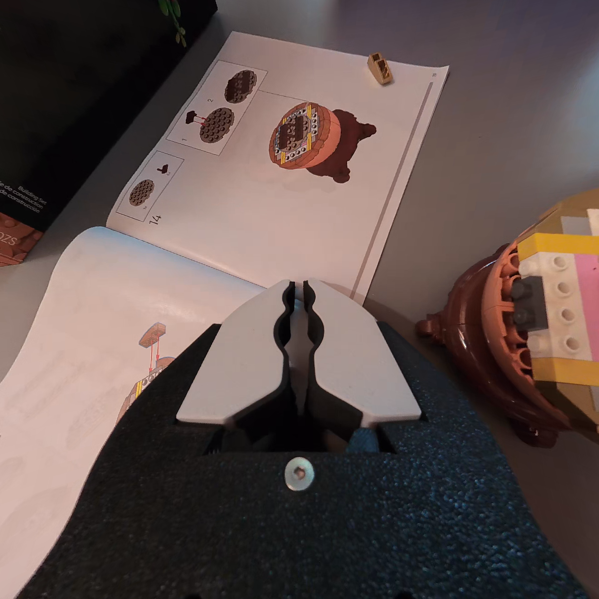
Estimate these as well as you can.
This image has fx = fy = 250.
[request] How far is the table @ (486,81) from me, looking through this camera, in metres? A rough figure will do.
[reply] 0.18 m
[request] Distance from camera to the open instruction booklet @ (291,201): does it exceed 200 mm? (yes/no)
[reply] no
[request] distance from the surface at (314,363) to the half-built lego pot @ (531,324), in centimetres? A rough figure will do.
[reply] 7 cm
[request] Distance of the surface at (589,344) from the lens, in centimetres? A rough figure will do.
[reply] 7 cm
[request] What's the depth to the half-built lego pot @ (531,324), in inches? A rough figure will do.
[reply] 3 in
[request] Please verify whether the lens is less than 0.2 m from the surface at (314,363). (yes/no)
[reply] yes
